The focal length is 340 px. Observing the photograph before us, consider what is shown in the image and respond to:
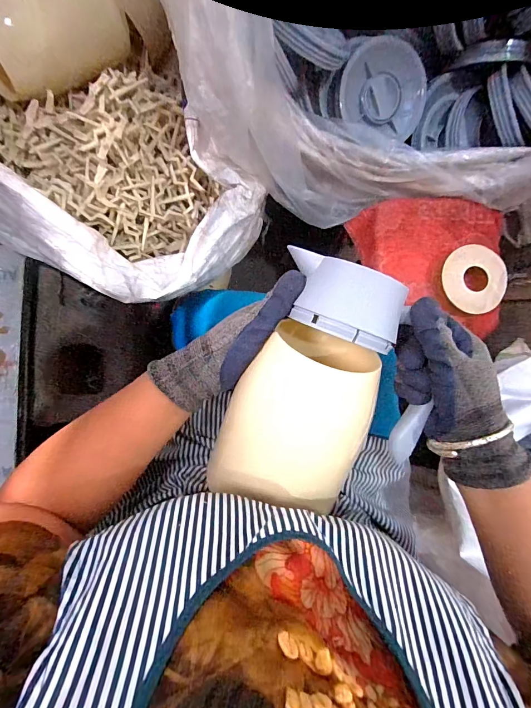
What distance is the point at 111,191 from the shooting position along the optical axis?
0.510 meters

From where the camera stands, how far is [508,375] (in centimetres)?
52.2

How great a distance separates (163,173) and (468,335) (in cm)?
47.0

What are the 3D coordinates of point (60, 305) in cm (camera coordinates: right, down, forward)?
(-41.9, -10.0, 69.6)

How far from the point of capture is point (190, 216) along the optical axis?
54.2 cm

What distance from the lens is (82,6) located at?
1.469 feet

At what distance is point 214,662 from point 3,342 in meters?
0.754

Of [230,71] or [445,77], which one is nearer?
[230,71]

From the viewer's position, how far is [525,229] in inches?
36.96

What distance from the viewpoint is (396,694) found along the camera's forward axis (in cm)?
18.8

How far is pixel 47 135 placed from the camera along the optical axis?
50.0cm

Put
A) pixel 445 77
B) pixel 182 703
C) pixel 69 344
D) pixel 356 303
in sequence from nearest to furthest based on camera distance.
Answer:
1. pixel 182 703
2. pixel 356 303
3. pixel 445 77
4. pixel 69 344

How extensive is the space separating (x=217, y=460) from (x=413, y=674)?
21.8 centimetres

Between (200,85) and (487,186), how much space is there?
42.2cm

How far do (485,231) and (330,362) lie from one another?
379 mm

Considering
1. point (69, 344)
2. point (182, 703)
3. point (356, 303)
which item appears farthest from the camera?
point (69, 344)

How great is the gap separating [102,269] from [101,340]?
0.320m

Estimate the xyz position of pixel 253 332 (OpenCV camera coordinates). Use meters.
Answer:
(-0.010, -0.019, 0.289)

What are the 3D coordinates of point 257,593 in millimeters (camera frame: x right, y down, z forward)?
(-5, 154, 219)

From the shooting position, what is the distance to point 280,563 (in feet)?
0.784

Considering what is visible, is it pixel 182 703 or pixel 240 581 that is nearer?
pixel 182 703

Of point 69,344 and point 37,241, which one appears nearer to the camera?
point 37,241

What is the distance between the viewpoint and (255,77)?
406 mm
